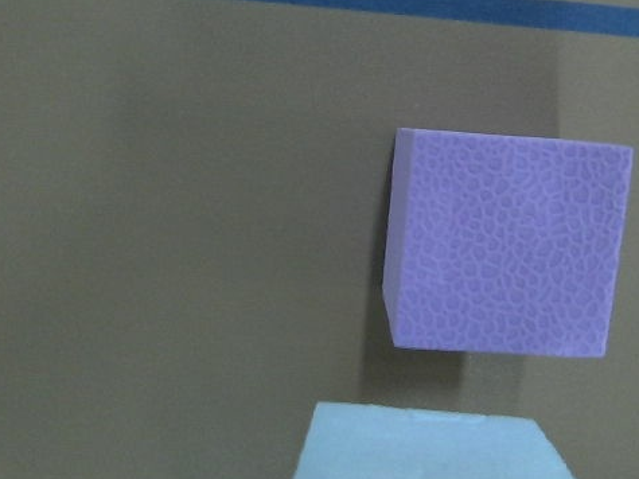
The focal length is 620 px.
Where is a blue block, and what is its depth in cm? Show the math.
Pixel: (441, 476)
Edges: (296, 469), (569, 469)
Span in pixels = 569 - 296 = 273 px
Real span ≈ 5.9 cm
Depth = focal length × real span / span in pixels = 620 × 5.9 / 273 = 13.4 cm
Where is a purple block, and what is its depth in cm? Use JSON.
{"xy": [507, 241], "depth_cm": 17.0}
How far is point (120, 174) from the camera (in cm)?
22.1
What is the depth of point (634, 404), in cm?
24.6
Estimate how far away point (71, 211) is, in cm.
22.3
